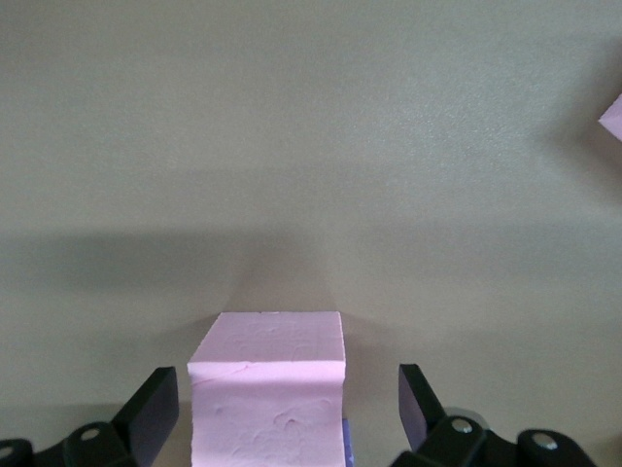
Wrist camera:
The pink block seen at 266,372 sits 2.8 cm from the gripper's fingertips.
